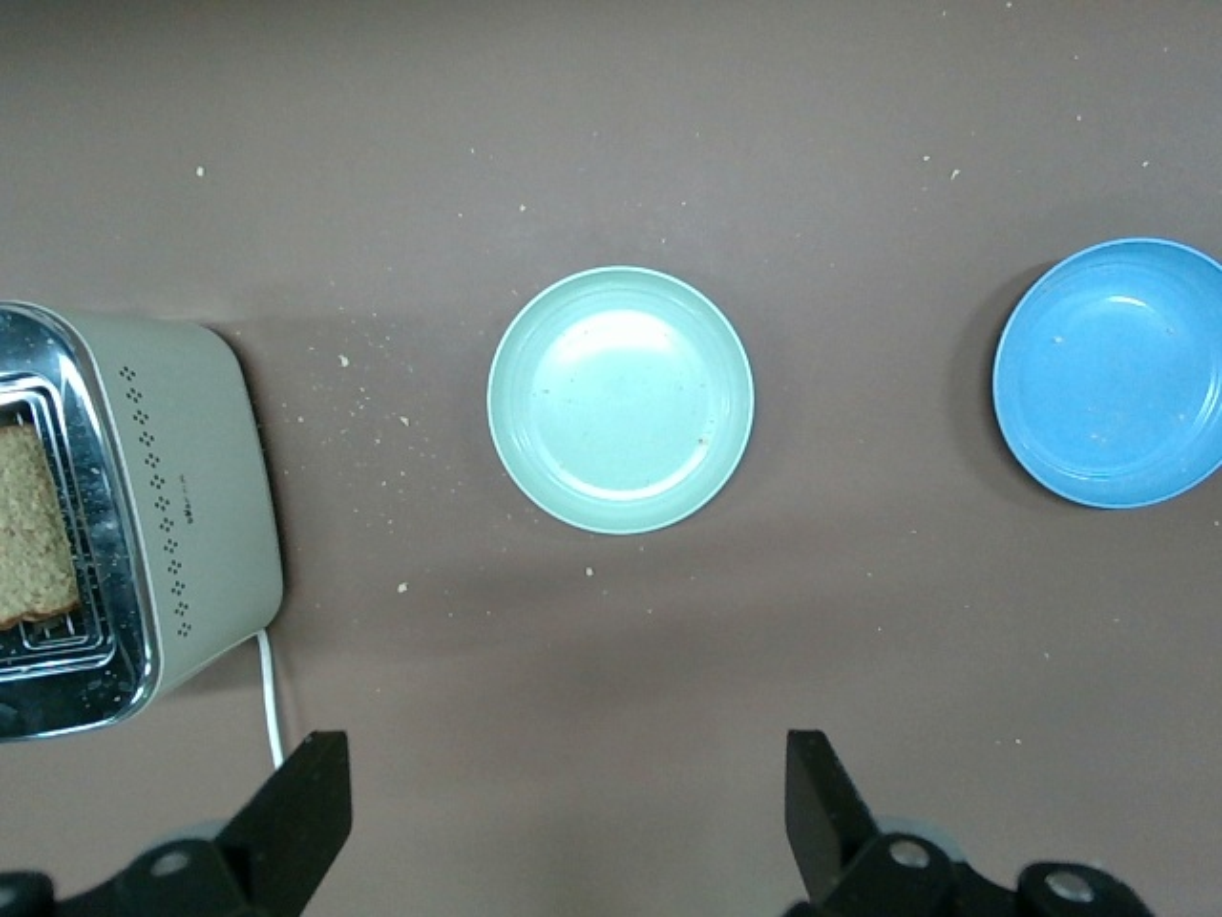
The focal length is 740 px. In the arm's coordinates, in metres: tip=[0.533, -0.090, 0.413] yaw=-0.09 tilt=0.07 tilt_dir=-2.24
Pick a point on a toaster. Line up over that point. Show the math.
Toaster: at (138, 402)
Spot straight below the gripper: (624, 468)
Error right in the picture ≈ -0.282 m
Error up in the picture ≈ 0.065 m
Picture right, in the arm's axes = (cos(yaw), sin(yaw)) = (cos(-0.09), sin(-0.09)) = (0.996, -0.090)
Picture up, in the arm's axes = (-sin(yaw), cos(yaw)) = (0.090, 0.996)
Move = error right * picture right + error up * picture up = -0.282 * (0.996, -0.090) + 0.065 * (0.090, 0.996) = (-0.275, 0.090) m
New position = tip + move = (0.533, -0.090) + (-0.275, 0.090) = (0.258, 0.000) m
Length of the move = sqrt((-0.275)^2 + 0.090^2) = 0.289 m
Lined up to begin with (within 0.02 m)? 0.289 >= 0.02, so no
